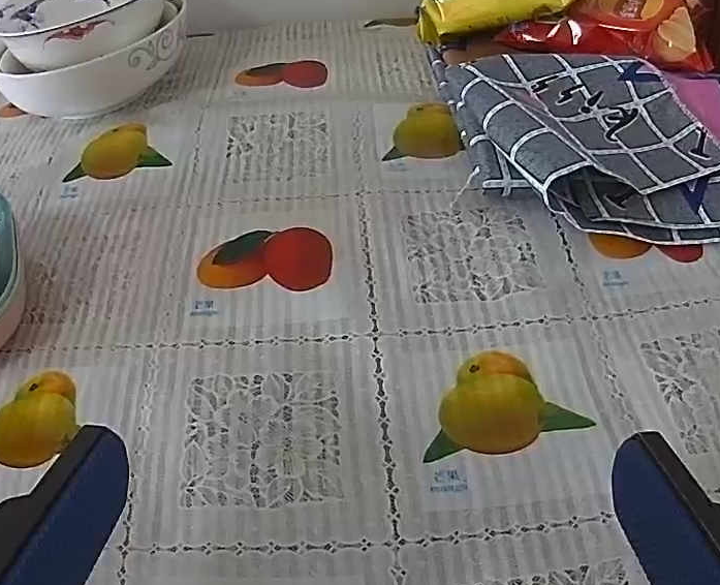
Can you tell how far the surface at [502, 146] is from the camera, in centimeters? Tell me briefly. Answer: The depth of the surface at [502, 146] is 38.4 cm.
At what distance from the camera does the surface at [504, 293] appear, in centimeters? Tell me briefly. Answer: The surface at [504, 293] is at a depth of 36.2 cm.
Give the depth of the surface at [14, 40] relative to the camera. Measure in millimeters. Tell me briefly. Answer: The surface at [14, 40] sits 443 mm from the camera.
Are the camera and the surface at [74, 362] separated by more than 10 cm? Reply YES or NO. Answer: YES
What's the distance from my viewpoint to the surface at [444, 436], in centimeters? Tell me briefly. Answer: The surface at [444, 436] has a depth from the camera of 30.1 cm.
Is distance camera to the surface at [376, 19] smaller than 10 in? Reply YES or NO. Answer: NO
